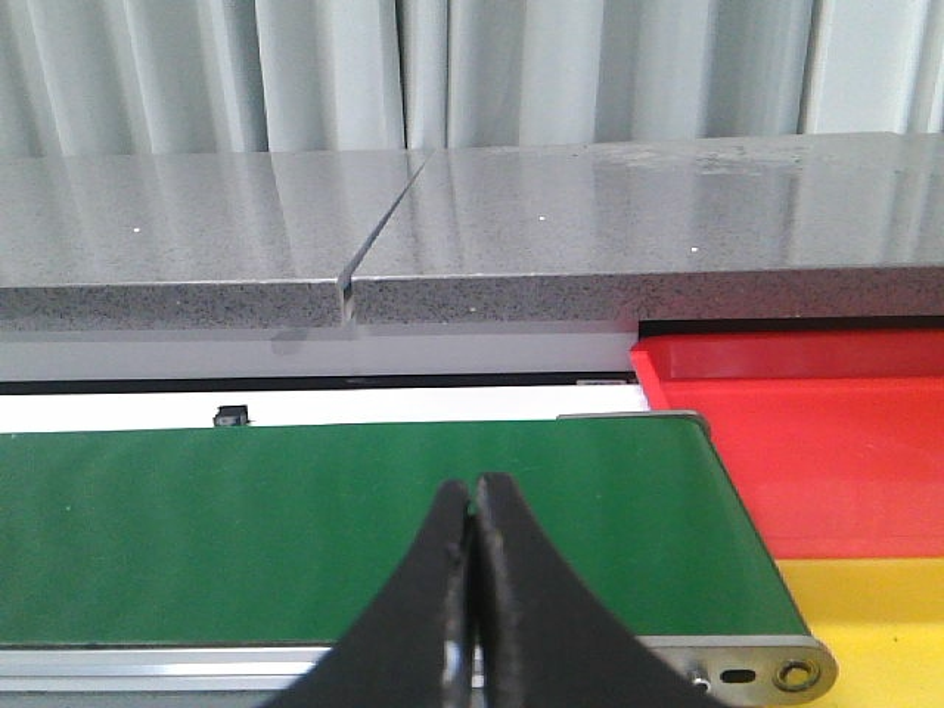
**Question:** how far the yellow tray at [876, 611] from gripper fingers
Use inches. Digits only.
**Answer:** 11.9

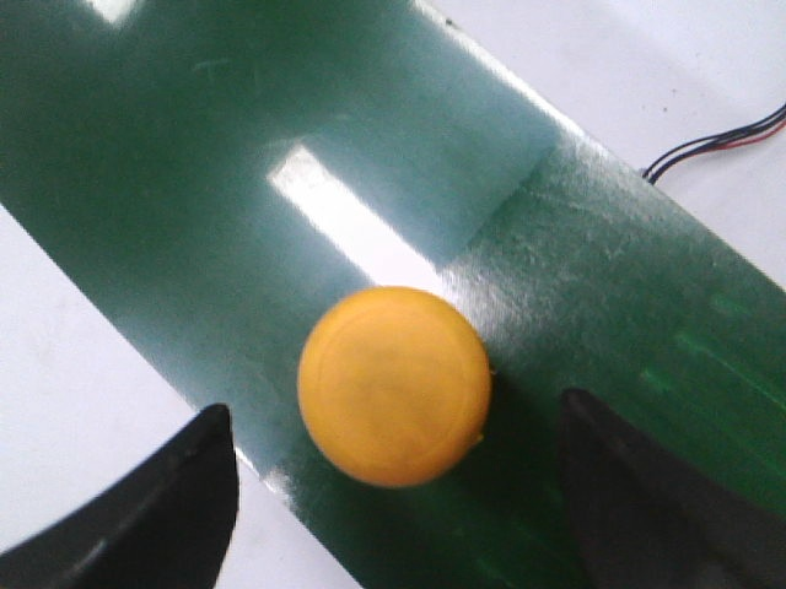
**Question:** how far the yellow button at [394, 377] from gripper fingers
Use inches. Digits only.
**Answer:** 0.9

